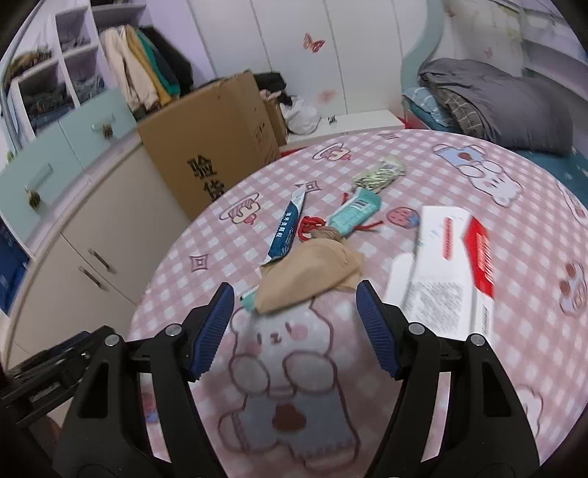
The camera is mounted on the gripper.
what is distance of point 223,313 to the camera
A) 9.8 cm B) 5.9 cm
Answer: A
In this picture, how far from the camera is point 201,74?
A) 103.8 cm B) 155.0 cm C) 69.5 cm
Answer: A
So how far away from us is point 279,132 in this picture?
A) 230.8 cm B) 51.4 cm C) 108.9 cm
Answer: C
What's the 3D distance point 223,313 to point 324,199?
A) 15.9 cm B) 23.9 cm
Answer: A
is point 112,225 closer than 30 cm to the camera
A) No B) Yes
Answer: A
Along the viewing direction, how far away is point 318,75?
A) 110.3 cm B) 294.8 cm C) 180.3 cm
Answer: A
